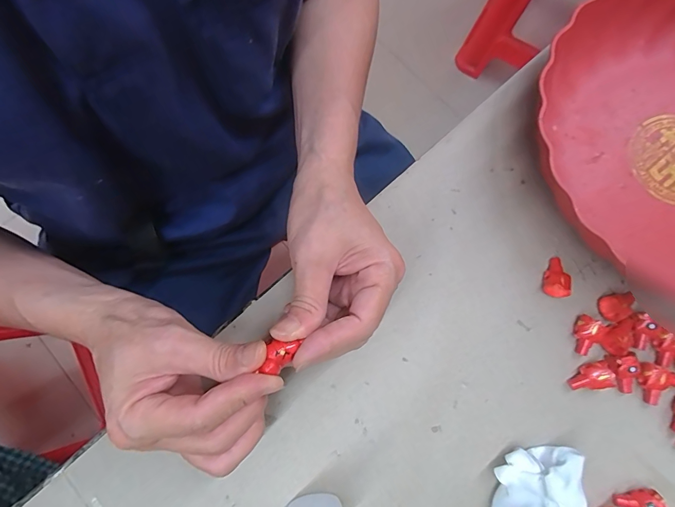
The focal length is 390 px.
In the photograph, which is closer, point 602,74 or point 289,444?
point 289,444

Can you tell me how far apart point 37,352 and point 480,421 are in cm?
105.3

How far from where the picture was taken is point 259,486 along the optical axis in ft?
0.80

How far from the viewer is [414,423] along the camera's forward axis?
252mm

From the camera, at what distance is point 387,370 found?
0.26 m

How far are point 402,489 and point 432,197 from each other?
7.68 inches

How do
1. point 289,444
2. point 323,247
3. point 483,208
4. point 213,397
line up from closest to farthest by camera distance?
point 213,397 → point 323,247 → point 289,444 → point 483,208

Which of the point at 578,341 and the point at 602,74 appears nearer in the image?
the point at 578,341

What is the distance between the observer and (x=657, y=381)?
0.820 feet

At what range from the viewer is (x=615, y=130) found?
292 millimetres

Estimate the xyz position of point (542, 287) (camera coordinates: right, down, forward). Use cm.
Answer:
(14.3, 2.4, 27.2)

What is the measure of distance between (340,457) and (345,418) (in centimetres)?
2.3

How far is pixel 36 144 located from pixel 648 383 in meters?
0.38

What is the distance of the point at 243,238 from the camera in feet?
1.36

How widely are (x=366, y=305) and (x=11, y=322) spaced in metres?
0.23

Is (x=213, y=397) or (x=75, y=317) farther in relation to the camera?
(x=75, y=317)

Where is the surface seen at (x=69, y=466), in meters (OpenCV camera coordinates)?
(-0.168, 0.134, 0.244)

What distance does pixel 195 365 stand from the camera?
0.667 ft

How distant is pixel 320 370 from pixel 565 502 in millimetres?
157

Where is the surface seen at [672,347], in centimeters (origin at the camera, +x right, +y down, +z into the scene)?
(22.0, 6.1, 25.6)

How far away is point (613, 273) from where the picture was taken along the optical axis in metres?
0.27

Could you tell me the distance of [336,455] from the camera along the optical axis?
0.816ft

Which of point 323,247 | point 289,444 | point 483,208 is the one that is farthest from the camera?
point 483,208
